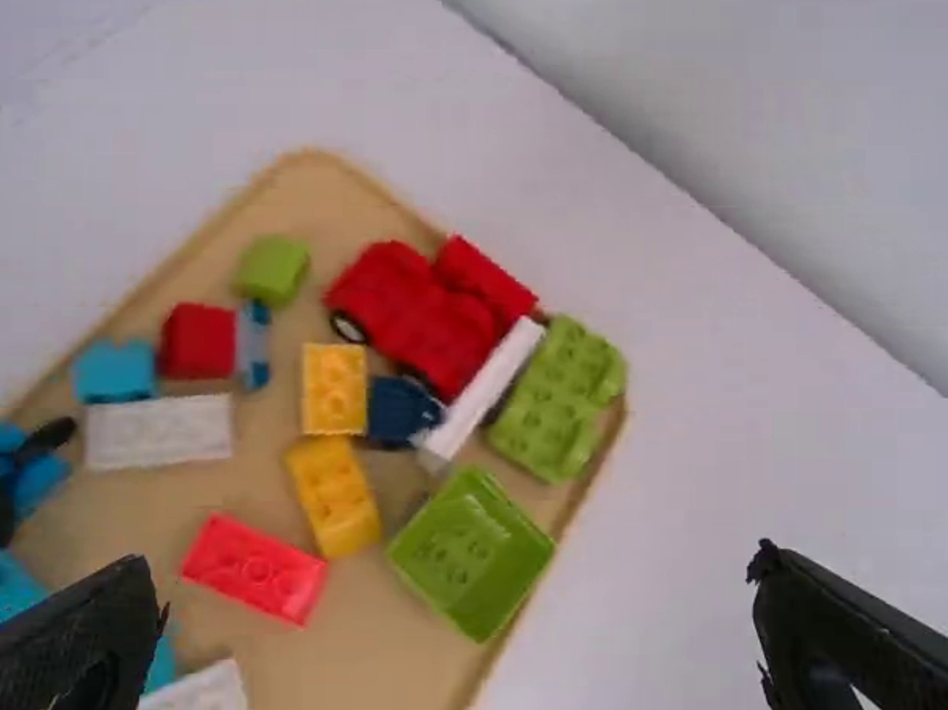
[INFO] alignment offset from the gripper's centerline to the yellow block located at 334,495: Left 6.1 centimeters and down 12.4 centimeters
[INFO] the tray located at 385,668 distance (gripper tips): 24.8 centimeters
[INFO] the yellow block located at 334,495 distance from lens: 31.0 centimeters
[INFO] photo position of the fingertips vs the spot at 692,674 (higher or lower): Higher
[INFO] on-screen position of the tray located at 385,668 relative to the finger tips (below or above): Below
